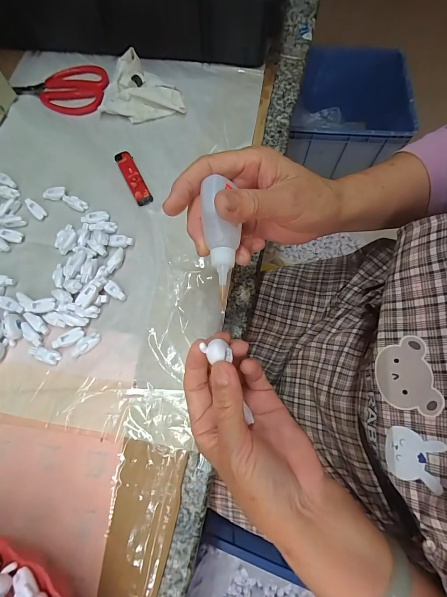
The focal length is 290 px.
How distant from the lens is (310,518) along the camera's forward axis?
7.24 inches

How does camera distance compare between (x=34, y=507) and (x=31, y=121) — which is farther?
(x=31, y=121)

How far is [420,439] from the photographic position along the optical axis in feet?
0.623

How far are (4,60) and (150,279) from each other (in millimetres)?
466

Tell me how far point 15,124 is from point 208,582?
1.039 meters

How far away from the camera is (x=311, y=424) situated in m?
0.332

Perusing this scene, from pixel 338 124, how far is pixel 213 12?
3.925 ft

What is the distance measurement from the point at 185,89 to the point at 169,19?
8.7 cm

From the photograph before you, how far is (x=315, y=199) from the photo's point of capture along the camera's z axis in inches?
8.41

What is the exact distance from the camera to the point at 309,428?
12.95 inches

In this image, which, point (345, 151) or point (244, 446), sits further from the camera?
point (345, 151)

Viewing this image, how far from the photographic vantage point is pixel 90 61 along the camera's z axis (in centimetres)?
43.5

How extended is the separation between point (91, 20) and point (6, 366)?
450 mm

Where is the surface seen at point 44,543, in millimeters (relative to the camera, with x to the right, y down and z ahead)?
(-139, 190, 227)

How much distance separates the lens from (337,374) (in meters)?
0.315

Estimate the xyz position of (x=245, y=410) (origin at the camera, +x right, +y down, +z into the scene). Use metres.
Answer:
(0.017, 0.086, 0.225)

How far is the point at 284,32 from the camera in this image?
45.4 cm

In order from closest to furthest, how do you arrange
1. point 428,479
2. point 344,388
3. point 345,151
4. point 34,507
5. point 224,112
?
point 428,479 < point 34,507 < point 344,388 < point 224,112 < point 345,151

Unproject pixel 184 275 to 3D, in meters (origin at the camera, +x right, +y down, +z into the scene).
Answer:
(-0.040, -0.024, 0.302)

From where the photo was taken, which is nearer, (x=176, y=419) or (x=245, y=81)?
(x=176, y=419)

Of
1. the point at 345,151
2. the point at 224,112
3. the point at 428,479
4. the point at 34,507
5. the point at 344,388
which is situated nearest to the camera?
the point at 428,479

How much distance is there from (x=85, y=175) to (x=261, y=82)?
272mm

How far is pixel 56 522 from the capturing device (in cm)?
23.3
